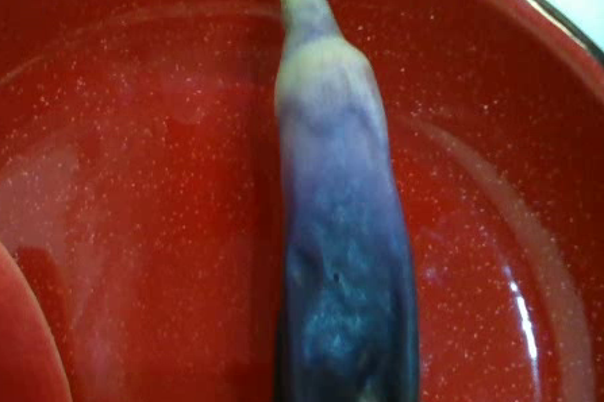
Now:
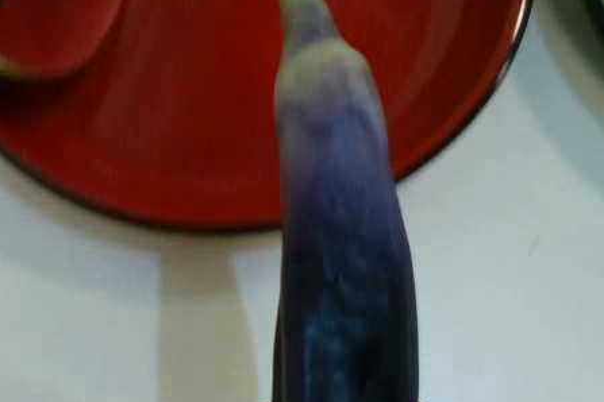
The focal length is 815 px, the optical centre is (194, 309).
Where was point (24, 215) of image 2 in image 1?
out of view
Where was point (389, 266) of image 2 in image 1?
moved
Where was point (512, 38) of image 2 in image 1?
out of view
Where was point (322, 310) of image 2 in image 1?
moved
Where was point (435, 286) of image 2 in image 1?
out of view
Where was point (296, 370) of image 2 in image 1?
moved
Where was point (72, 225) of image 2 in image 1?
out of view
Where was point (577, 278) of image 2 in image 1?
out of view
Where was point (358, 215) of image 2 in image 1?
moved
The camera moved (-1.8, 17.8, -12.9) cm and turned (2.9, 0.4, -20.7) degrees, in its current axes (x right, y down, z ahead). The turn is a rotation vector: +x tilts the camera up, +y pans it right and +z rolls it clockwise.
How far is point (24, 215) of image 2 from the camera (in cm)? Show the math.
In image 1: out of view, so can't triangulate
Depth by eye ≈ 33.8 cm
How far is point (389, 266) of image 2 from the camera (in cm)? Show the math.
In image 1: it moved, so can't triangulate
Depth by eye ≈ 15.6 cm
